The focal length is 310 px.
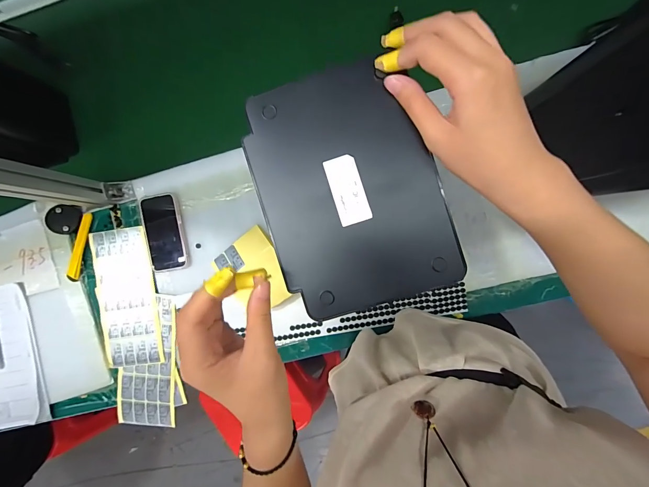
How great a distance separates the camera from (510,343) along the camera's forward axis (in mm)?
462

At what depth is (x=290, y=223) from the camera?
25.9cm

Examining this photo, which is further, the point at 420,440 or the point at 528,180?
the point at 420,440

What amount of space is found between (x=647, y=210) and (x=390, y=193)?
625mm

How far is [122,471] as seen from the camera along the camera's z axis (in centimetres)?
145.8

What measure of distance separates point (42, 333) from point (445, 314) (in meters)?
0.829

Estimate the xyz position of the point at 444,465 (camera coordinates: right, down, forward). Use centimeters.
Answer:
(8.8, 16.3, 23.2)

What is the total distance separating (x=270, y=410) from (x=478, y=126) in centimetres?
24.7

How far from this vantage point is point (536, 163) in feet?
0.707

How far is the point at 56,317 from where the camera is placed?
664mm

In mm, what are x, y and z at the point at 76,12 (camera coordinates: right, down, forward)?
(-502, -468, 637)

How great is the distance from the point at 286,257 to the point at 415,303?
1.333ft

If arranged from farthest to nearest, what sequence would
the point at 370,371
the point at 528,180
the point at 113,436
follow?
the point at 113,436 > the point at 370,371 > the point at 528,180

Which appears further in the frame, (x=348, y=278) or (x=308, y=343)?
(x=308, y=343)

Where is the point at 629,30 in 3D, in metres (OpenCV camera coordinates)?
(0.333, -0.233, 0.344)

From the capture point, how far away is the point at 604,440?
0.714 feet

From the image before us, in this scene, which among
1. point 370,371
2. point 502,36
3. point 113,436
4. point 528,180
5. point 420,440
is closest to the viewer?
point 528,180

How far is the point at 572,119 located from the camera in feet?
1.399

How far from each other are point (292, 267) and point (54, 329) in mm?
697

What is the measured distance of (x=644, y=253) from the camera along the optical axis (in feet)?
0.776

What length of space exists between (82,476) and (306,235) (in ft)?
6.494

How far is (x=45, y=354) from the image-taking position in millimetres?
662

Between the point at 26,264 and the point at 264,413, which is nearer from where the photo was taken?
the point at 264,413
